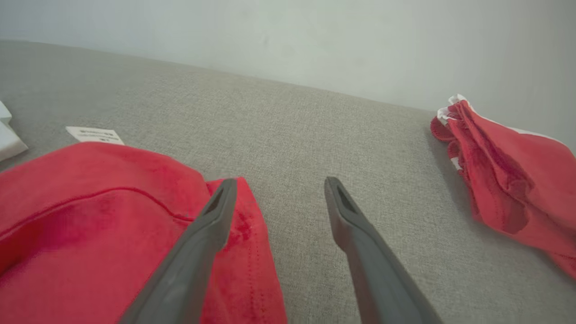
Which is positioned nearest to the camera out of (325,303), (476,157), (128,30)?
(325,303)

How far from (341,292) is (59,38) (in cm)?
80.3

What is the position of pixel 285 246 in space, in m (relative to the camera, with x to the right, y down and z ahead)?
(-0.003, 0.045, 0.147)

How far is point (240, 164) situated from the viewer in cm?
18.8

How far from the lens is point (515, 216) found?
0.147 m

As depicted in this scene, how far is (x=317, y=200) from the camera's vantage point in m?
0.173

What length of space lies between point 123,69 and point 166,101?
11.8 centimetres

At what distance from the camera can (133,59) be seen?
31.6 cm

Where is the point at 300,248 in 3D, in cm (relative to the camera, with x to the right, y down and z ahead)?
(0.7, 4.7, 14.7)

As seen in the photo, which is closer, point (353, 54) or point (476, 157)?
point (476, 157)

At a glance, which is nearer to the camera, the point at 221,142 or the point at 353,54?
the point at 221,142

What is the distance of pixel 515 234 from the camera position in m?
0.142

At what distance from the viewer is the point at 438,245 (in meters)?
0.159

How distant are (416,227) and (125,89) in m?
0.333

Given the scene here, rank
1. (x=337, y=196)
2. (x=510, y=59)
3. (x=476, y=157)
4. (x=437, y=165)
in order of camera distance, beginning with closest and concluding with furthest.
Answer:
(x=337, y=196), (x=476, y=157), (x=437, y=165), (x=510, y=59)

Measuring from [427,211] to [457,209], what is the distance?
2.9 centimetres

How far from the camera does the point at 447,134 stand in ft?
0.769

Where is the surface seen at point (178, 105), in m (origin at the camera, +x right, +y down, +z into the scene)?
(-0.121, -0.081, 0.237)

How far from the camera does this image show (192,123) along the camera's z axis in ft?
0.713

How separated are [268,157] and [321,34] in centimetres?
30.8

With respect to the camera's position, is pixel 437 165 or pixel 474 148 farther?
pixel 437 165

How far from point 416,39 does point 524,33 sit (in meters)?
0.161

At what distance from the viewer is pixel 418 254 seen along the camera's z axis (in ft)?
0.500
